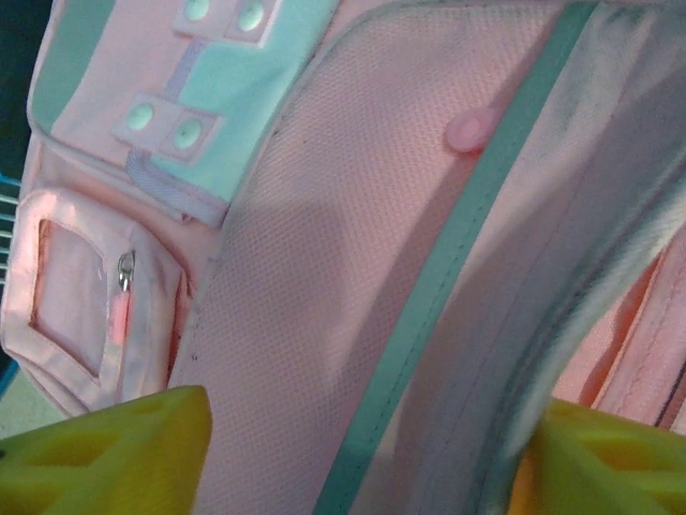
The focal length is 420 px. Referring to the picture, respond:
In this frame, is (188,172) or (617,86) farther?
(188,172)

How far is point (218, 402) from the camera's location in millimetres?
143

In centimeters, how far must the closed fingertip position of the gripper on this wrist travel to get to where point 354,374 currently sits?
3.4

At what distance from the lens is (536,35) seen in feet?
0.383

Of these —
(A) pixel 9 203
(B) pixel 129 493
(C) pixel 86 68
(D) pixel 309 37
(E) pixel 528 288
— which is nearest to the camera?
(B) pixel 129 493

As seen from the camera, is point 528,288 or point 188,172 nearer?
point 528,288

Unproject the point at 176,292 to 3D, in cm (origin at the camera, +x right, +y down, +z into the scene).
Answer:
(-6.7, 1.4, 16.6)

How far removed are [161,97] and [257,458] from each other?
15.4cm

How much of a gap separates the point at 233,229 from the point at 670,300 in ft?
0.426

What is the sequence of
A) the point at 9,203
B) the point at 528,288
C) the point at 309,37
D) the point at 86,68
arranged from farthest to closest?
1. the point at 9,203
2. the point at 86,68
3. the point at 309,37
4. the point at 528,288

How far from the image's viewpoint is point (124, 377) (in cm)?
17.3

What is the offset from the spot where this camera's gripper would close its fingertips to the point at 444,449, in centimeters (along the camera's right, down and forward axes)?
(2.3, 1.2, 0.7)

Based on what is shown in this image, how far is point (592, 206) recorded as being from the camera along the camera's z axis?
93mm

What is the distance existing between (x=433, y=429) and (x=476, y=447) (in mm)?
17

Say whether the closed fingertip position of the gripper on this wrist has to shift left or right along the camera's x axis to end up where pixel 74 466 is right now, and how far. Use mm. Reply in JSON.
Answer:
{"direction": "left", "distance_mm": 45}

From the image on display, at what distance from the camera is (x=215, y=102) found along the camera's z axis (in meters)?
0.166

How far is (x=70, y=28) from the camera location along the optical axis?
21.8cm

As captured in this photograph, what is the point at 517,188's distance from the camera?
10.9cm

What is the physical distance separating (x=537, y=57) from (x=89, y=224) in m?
0.207

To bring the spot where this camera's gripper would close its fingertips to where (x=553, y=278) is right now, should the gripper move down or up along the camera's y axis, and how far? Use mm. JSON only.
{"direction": "up", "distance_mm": 30}

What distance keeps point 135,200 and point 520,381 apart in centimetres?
17.5

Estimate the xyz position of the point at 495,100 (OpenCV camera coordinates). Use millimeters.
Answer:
(44, -45, 120)

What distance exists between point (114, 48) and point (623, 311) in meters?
0.248

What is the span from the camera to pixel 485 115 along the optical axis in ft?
0.395

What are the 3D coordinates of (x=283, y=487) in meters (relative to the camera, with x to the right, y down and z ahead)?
(-0.019, 0.073, 0.131)

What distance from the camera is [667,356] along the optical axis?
0.307 feet
